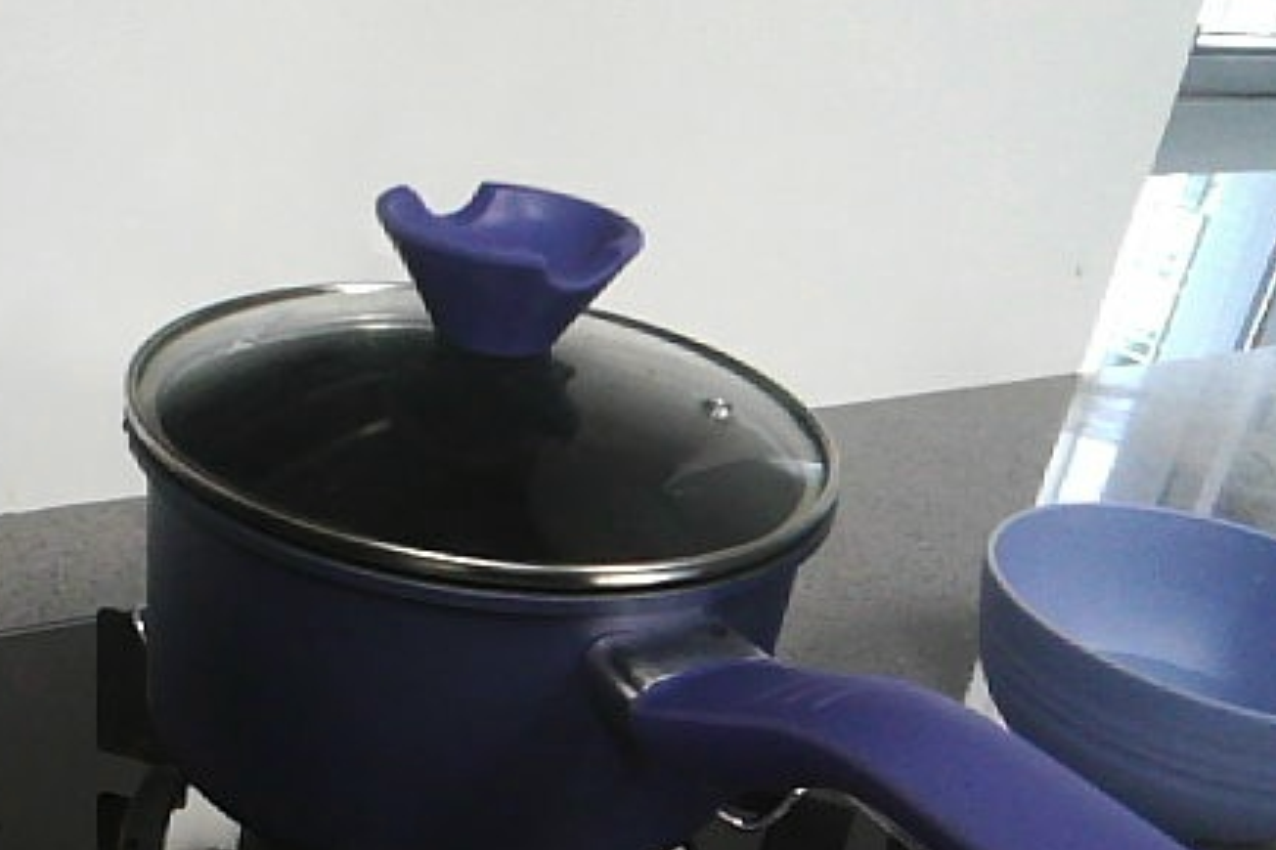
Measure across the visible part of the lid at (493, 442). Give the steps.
True span ~ 16.0 cm
Endpoints: (130, 391), (833, 491)
Span in the image = sqrt((833 - 130)**2 + (491 - 391)**2) = 710 px
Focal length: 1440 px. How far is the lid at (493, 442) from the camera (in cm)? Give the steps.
Depth = focal length * true span / span in the image = 1440 * 16.0 / 710 = 32.5 cm
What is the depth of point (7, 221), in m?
0.531
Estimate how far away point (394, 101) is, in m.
0.579
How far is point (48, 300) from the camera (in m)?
0.554
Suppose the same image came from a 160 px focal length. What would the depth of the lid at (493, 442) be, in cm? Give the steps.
Depth = focal length * true span / span in the image = 160 * 16.0 / 710 = 3.6 cm
